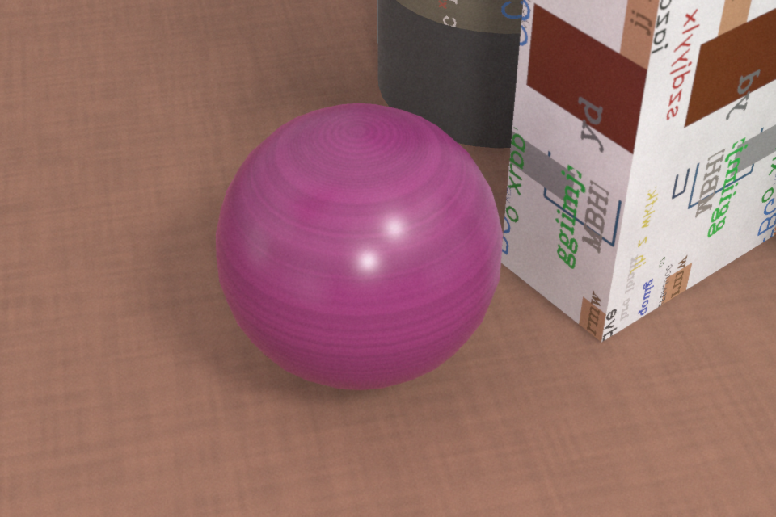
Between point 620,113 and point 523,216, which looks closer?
point 620,113

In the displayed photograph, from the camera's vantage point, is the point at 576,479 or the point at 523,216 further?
the point at 523,216

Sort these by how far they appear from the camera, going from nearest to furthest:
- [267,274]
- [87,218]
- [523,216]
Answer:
[267,274]
[523,216]
[87,218]

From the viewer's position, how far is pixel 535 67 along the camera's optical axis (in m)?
0.287

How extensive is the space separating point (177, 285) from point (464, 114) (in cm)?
10.1

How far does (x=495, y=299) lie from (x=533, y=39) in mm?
74

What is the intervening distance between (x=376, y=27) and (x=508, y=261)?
12.9 cm

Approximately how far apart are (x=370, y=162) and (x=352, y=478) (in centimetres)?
7.3

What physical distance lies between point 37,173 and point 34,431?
101 millimetres

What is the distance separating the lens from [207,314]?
31.9cm

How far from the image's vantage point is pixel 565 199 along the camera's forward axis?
299 mm

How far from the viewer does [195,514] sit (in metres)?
0.273

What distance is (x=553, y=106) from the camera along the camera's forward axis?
0.943 feet

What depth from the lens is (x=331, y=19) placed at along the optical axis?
42.8cm

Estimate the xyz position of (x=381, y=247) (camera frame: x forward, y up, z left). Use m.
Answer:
(0.256, 0.002, 0.001)

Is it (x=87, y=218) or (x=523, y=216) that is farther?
(x=87, y=218)

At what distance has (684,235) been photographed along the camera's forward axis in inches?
12.14

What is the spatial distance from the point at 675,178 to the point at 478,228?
5.4 cm

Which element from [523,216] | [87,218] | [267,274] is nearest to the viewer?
[267,274]

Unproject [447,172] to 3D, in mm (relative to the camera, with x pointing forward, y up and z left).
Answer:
(267, 19, -13)

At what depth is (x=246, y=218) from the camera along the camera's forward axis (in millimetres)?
266

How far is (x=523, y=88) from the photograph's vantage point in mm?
294

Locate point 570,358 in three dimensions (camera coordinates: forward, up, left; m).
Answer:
(0.308, -0.025, -0.046)
